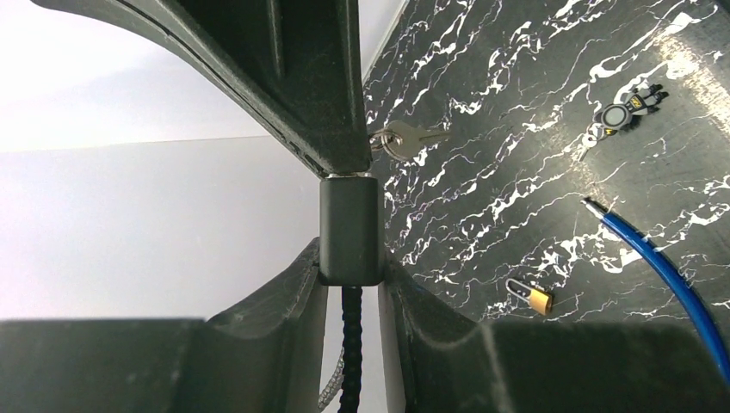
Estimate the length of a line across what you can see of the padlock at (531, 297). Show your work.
True size ≈ 7.4 cm
Endpoints: (505, 284), (551, 307)
Size in pixels = sqrt((551 - 505)^2 + (307 - 284)^2) = 51 px
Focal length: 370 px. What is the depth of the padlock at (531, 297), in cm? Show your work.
Distance from the camera = focal length * true size / size in pixels = 370 * 7.4 / 51 = 53.7 cm
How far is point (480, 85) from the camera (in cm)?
55.3
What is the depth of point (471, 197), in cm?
60.4
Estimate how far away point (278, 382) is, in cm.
6.1
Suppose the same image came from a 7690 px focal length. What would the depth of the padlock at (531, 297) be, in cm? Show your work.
Distance from the camera = focal length * true size / size in pixels = 7690 * 7.4 / 51 = 1115.8 cm
